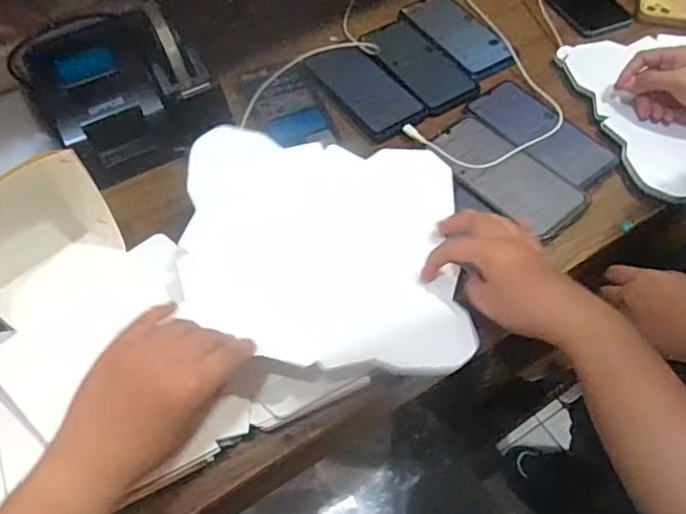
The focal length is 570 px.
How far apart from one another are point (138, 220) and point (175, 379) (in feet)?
0.82

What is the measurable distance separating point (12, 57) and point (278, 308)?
38.3 cm

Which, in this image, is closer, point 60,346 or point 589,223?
point 60,346

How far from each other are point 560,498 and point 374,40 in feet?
2.89

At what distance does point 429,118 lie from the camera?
619 millimetres

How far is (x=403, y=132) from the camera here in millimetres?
614

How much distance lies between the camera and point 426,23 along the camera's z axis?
70.1cm

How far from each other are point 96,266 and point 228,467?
211mm

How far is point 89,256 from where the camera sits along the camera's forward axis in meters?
0.50

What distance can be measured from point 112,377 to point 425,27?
1.827ft

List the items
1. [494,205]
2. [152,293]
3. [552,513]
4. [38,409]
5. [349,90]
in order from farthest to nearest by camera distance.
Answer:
[552,513]
[349,90]
[494,205]
[152,293]
[38,409]

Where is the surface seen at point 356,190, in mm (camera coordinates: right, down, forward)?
(13, -63, 530)

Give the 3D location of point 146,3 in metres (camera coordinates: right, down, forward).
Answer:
(-0.205, -0.264, 0.594)

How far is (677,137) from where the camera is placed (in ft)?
1.90

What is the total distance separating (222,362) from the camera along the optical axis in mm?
372

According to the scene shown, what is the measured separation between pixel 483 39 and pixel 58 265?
0.53 metres

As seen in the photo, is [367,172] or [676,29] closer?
[367,172]

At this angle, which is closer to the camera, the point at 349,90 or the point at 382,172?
the point at 382,172

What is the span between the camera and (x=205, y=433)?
1.348 feet

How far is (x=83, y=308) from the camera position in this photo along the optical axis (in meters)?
0.48

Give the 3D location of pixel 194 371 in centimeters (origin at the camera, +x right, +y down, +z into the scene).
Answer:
(-9.0, 7.0, 34.5)

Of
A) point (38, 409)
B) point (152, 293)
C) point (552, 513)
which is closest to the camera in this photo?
point (38, 409)

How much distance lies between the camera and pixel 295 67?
65.3cm
